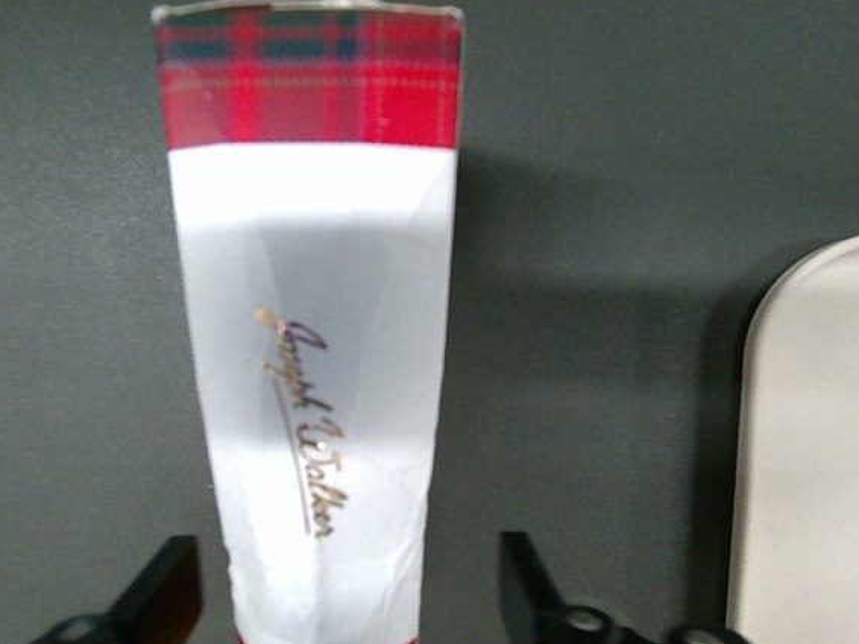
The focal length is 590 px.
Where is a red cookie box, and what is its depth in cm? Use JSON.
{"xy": [310, 378], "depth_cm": 8.4}
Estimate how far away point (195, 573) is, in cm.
14.7
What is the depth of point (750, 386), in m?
0.182
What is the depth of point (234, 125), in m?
0.077
